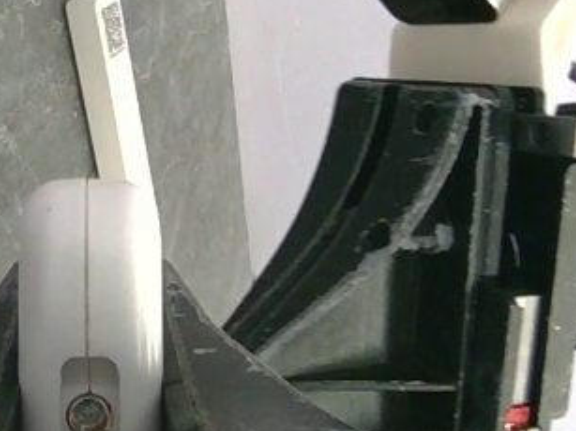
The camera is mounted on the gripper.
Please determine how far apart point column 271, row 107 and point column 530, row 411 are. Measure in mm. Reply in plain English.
About 619 mm, straight-line.
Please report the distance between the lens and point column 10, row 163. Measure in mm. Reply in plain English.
Roughly 371 mm.
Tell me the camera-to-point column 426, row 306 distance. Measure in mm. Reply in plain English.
Point column 426, row 306 sits about 224 mm away.
